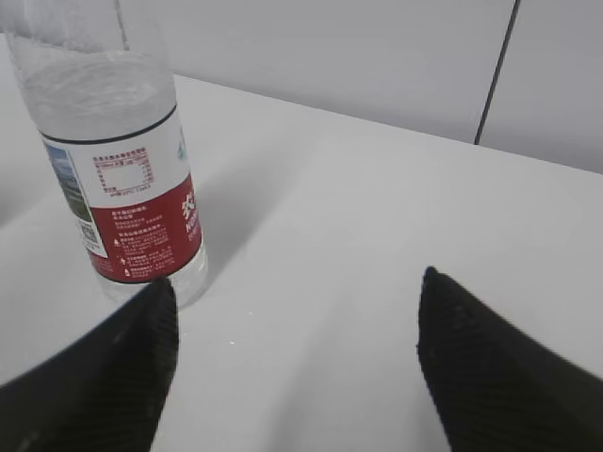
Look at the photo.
[request] Does the end effector need a leftward or rightward shift to align with the bottle at (95,77)?
[reply] left
[request] Estimate the vertical offset, in the gripper frame, from the end-effector axis to the bottle at (95,77). Answer in centimeters.
[reply] up by 4.4
[request] Would the gripper still be short of the bottle at (95,77) after advancing 4 cm in the direction it points?
[reply] yes
